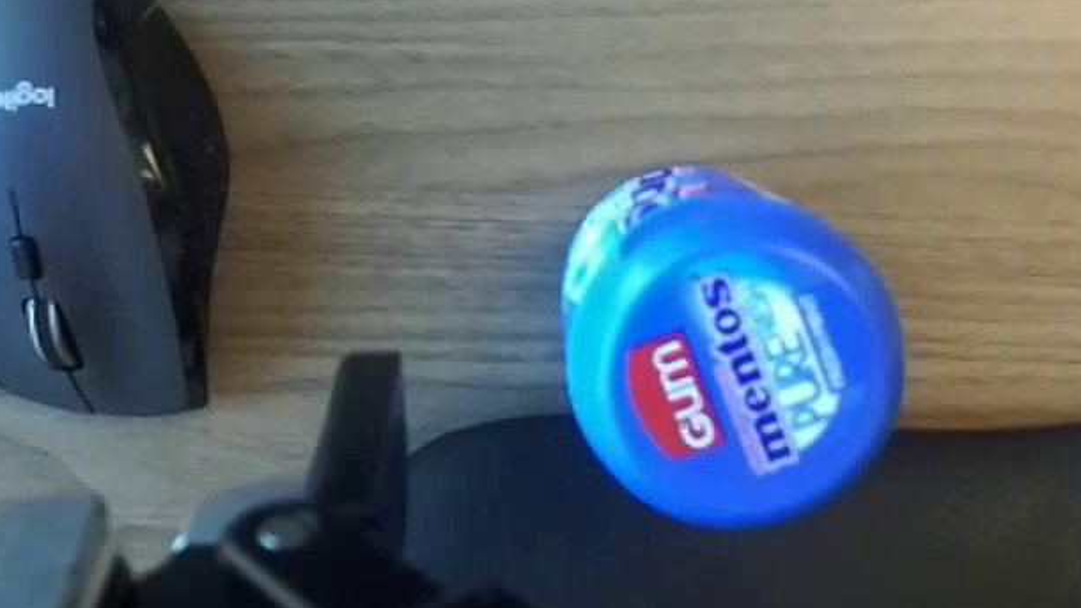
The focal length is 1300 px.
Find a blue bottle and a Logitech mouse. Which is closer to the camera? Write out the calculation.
Blue bottle: pixel (731, 321), depth ~ 20.5 cm
Logitech mouse: pixel (69, 153), depth ~ 27.4 cm
Comparison: 20.5 < 27.4
Answer: blue bottle
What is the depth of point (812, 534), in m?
0.296
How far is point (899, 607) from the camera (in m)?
0.292
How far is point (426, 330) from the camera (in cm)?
31.4
